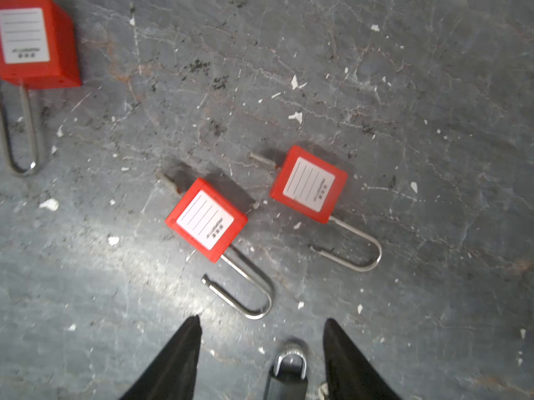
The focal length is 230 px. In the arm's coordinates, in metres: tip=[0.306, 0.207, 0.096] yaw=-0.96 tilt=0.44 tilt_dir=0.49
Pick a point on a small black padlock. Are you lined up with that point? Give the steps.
Small black padlock: at (288, 370)
Going straight down, the gripper lands at: (253, 264)
Error right in the picture ≈ 0.030 m
Error up in the picture ≈ -0.084 m
Picture right, in the arm's axes = (cos(yaw), sin(yaw)) = (cos(-0.96), sin(-0.96)) = (0.574, -0.819)
Picture up, in the arm's axes = (-sin(yaw), cos(yaw)) = (0.819, 0.574)
Move = error right × picture right + error up × picture up = 0.030 × (0.574, -0.819) + (-0.084) × (0.819, 0.574) = (-0.052, -0.073) m
Goal = tip + move = (0.306, 0.207) + (-0.052, -0.073) = (0.254, 0.134) m
Length of the move = √((-0.052)² + (-0.073)²) = 0.090 m
Lined up (within 0.02 m)? 0.090 ≥ 0.02, so no
